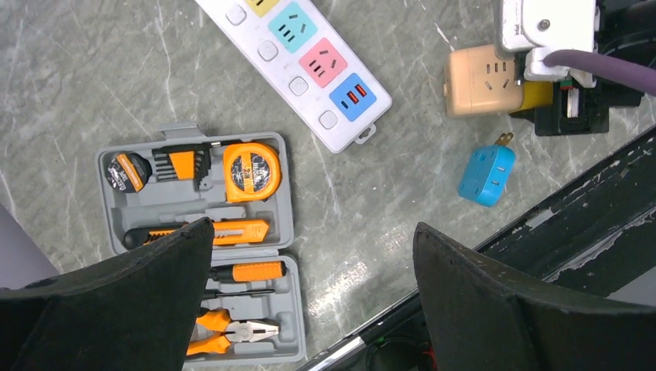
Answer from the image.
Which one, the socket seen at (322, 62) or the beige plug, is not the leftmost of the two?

The beige plug.

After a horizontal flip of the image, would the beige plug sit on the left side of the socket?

Yes.

